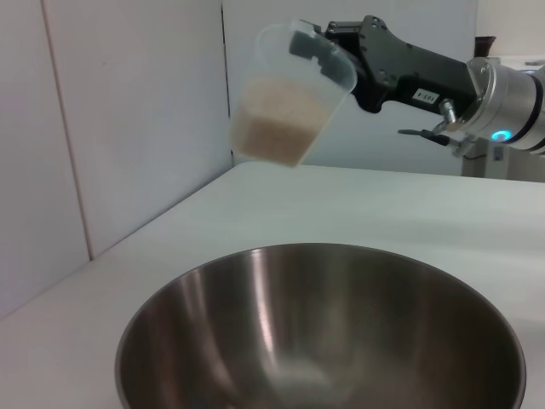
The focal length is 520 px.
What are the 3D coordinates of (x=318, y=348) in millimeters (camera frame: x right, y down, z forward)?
(40, 108, 398)

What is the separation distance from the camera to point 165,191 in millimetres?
734

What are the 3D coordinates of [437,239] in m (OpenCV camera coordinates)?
(0.198, 0.039, 0.607)

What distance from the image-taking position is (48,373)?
41.5cm

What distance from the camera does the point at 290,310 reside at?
40.2cm

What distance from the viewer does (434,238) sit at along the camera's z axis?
2.009 feet

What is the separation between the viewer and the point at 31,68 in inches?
19.21

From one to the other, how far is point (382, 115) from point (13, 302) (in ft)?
1.997

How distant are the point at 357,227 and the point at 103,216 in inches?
12.13

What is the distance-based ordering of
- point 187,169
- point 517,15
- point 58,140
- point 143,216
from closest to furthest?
point 58,140
point 143,216
point 187,169
point 517,15

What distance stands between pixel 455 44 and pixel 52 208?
0.614 m

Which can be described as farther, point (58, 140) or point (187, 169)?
point (187, 169)

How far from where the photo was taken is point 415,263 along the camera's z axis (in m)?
0.370

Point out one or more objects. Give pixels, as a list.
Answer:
- rice (272, 119)

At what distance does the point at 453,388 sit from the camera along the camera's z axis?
329mm

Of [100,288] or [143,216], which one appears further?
[143,216]

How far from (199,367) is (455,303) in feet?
0.580

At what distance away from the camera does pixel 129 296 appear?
0.520 meters
